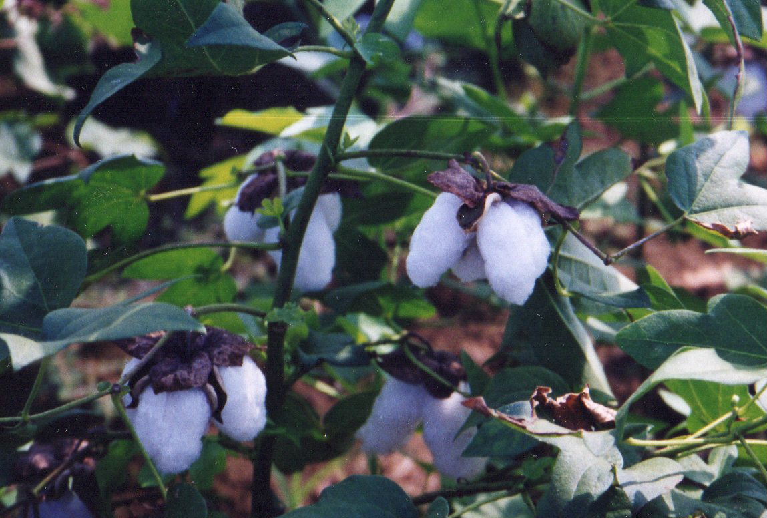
Prompt: how far away is the dark green leaf located at (554, 338) from the camera in this shot
Measure in cm.
Response: 47.5 centimeters

Prompt: Is the large green leaf located at (571, 170) more in the foreground than the spot at (513, 257)?
Response: nope

Prompt: Tell me the distance between the camera and the spot at (23, 306). Measure in cm.
Response: 42.1 centimeters

Prompt: what depth is the green stem located at (175, 247) at
Measure in cm.
Response: 46.5 centimeters

Prompt: Can you tell how far the spot at (188, 403) is from the camera? Measure in cm.
Response: 41.7 centimeters

Prompt: How distant is the large green leaf located at (571, 170) from the dark green leaf located at (554, 338)? Measure in cm.
Response: 7.6 centimeters

